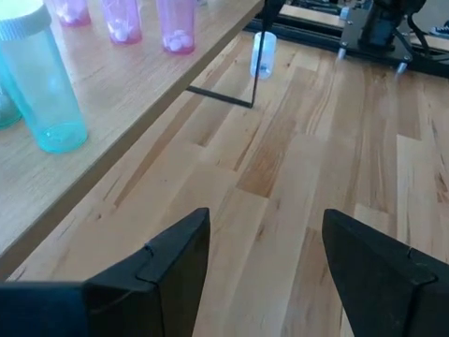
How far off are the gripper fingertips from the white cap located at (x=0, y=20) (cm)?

approx 11.1 cm

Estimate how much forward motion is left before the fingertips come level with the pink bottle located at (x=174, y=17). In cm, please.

Approximately 12.1 cm.

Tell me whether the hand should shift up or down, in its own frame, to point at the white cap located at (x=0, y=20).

In the tool frame, the vertical direction toward the white cap located at (x=0, y=20) is up.

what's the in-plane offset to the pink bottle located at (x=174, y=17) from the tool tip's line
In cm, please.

The move is 5.6 cm left and 8.2 cm up.

